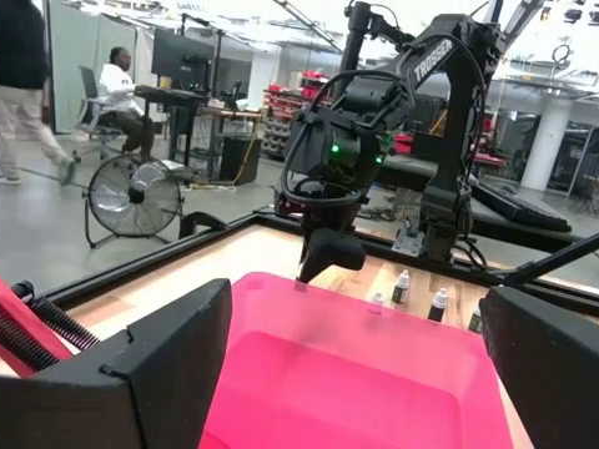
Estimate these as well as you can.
is the surface at (554, 302) closer than 40cm to the camera no
Is the surface at (46, 225) or is the surface at (366, 170) the farther one from the camera? the surface at (46, 225)
Does the surface at (584, 356) lie farther from the camera than the surface at (281, 45)? no
How far is the surface at (366, 170) to the surface at (317, 395)? about 24.8cm
Length of the straight line joining the surface at (584, 356) and the surface at (46, 225)? about 329.4cm
What depth would a depth sensor at the camera report for the surface at (317, 395)? about 39.9cm
Find the distance between the surface at (214, 415) and the camera. about 35.9cm
